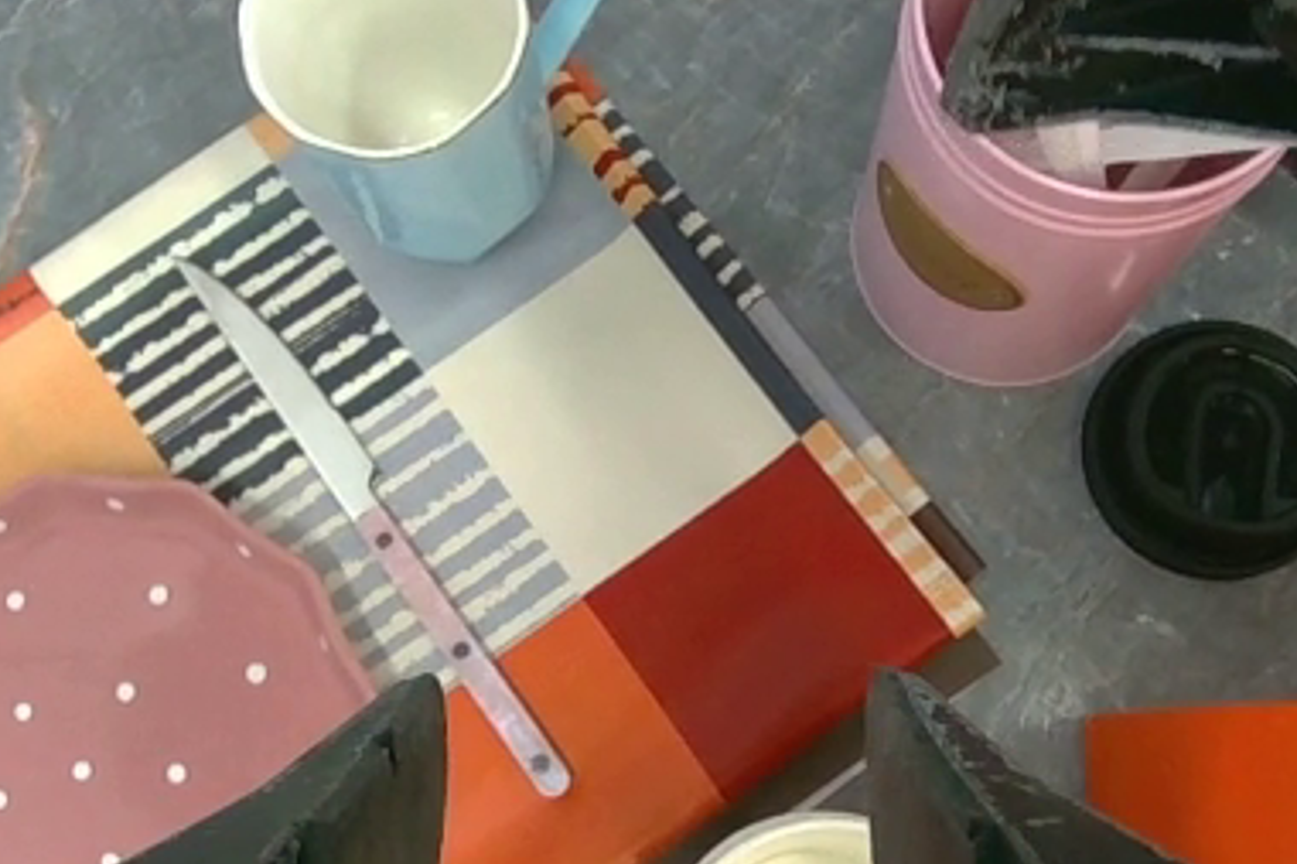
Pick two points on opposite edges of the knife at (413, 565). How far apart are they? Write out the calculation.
Real size ≈ 22.1 cm
Edges: (214, 276), (566, 788)
Size in the image = √((566 − 214)² + (788 − 276)²) = 621 px
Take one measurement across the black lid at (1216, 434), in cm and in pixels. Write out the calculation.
Real size ≈ 8.6 cm
Edges: (1216, 322), (1216, 578)
Size in the image = 578 − 322 = 256 px
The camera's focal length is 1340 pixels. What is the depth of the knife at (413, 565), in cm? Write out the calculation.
Depth = focal length × real size ÷ size in the image = 1340 × 22.1 ÷ 621 = 47.7 cm
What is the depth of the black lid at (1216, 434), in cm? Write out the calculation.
Depth = focal length × real size ÷ size in the image = 1340 × 8.6 ÷ 256 = 45.0 cm
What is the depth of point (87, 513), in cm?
45.3
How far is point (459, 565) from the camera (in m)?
0.459
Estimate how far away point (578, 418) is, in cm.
46.6
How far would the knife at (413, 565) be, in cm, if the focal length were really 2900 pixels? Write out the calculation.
Depth = focal length × real size ÷ size in the image = 2900 × 22.1 ÷ 621 = 103.2 cm
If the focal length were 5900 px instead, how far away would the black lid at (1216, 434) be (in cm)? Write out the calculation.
Depth = focal length × real size ÷ size in the image = 5900 × 8.6 ÷ 256 = 198.2 cm
